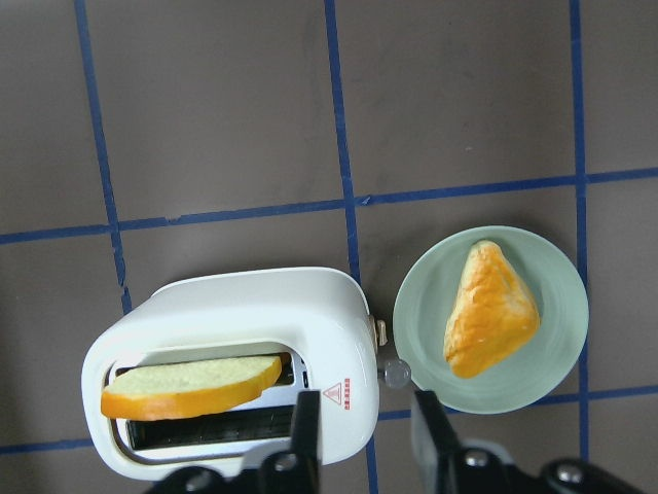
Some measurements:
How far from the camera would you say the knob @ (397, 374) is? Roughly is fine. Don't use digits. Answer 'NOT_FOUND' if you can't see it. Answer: thirty-seven centimetres
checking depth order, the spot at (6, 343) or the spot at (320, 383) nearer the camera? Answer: the spot at (320, 383)
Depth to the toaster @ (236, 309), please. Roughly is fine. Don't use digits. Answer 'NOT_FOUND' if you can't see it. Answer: thirty-six centimetres
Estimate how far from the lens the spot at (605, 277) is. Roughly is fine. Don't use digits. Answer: fifty centimetres
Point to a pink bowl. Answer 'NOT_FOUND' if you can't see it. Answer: NOT_FOUND
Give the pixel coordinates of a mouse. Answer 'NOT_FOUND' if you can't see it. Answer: NOT_FOUND
